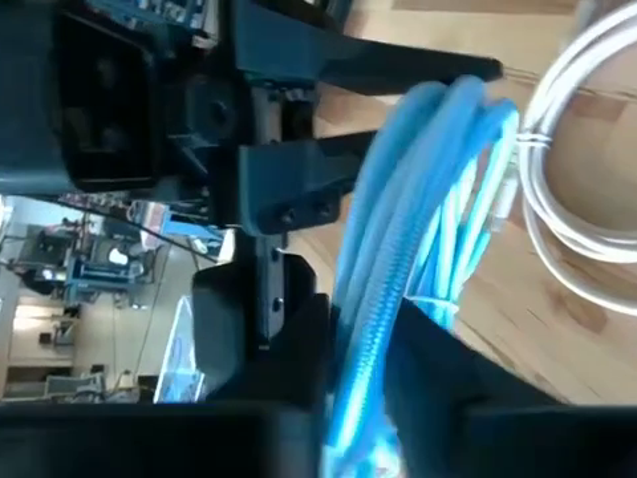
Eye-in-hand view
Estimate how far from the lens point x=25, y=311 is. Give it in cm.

About 384.2 centimeters.

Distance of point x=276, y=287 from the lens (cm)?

That's 16.0 centimeters.

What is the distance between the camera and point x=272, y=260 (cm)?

15.8 centimeters, roughly.

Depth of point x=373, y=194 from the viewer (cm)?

That's 9.3 centimeters.

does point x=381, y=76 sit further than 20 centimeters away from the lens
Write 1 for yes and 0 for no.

0

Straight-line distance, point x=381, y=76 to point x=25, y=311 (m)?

Somewhere around 4.601 meters.

